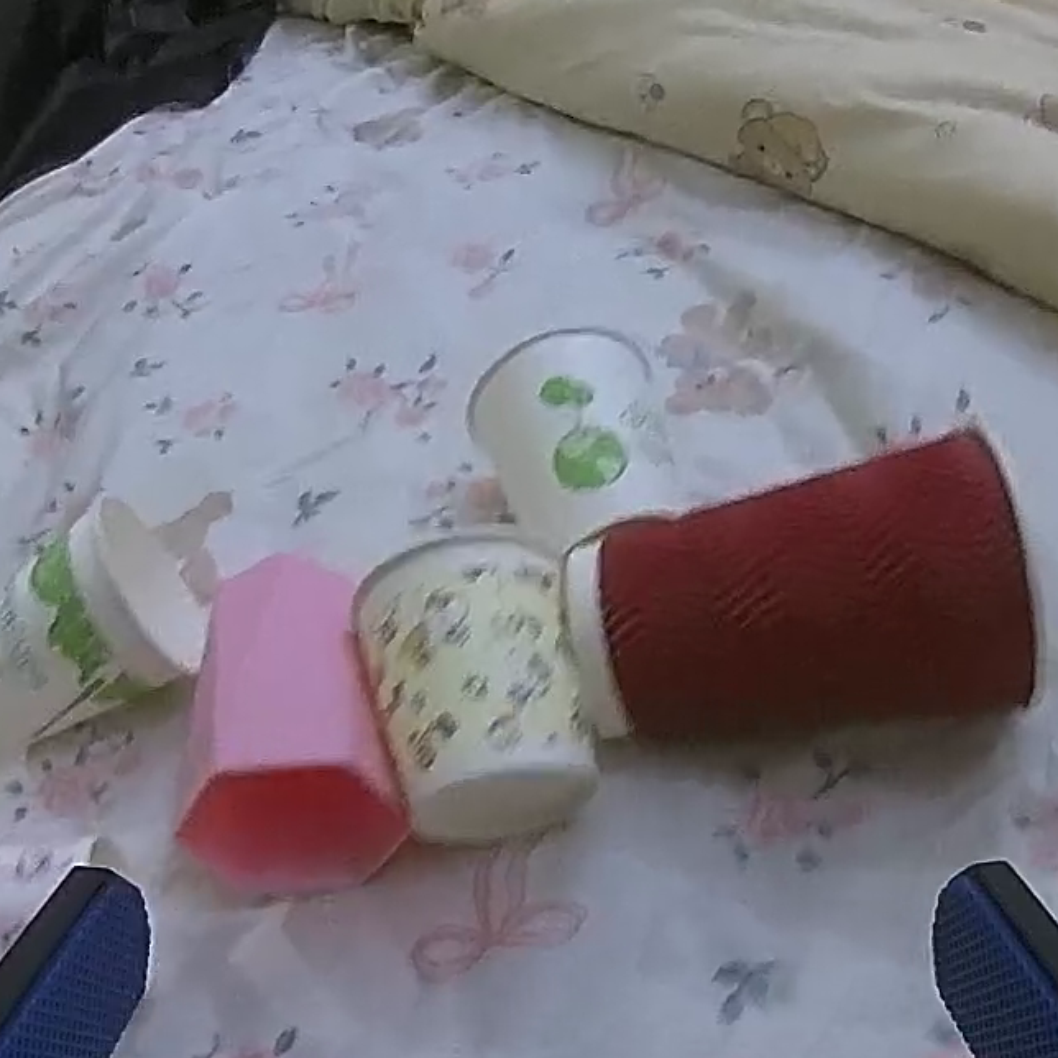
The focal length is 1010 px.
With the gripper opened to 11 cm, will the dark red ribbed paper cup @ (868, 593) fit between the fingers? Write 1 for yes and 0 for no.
1
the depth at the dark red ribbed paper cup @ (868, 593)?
25.6 cm
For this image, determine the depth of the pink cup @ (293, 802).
26.8 cm
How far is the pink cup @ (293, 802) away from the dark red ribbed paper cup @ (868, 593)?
16.4 cm
